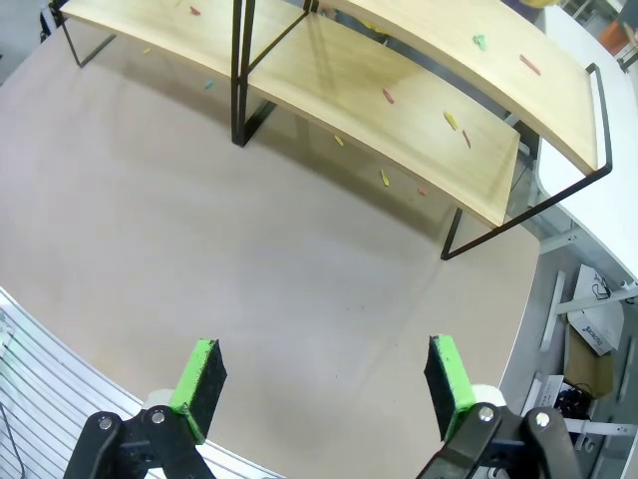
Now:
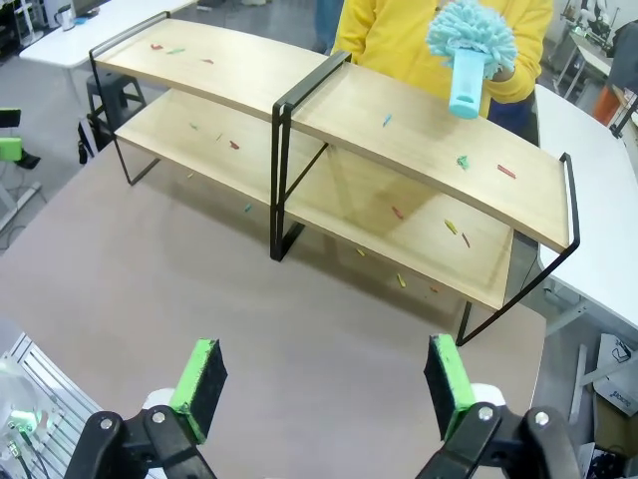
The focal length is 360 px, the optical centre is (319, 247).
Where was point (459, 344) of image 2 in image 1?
[444, 259]
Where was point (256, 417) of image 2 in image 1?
[209, 331]
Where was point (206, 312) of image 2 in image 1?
[156, 207]
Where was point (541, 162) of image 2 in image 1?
[567, 65]
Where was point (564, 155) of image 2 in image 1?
[593, 65]
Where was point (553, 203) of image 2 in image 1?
[582, 114]
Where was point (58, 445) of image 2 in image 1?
[9, 368]
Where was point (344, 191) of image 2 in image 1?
[324, 66]
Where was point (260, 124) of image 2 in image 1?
out of view
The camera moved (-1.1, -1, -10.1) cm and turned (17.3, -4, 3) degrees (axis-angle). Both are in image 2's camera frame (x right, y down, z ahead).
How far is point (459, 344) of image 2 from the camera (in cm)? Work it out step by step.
Match in image 1: (444, 259)
Lens distortion: too large to triangulate
Depth by eye ≈ 64.4 cm
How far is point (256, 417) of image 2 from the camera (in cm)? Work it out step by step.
Match in image 1: (209, 331)
Lens distortion: too large to triangulate
Depth by eye ≈ 54.8 cm
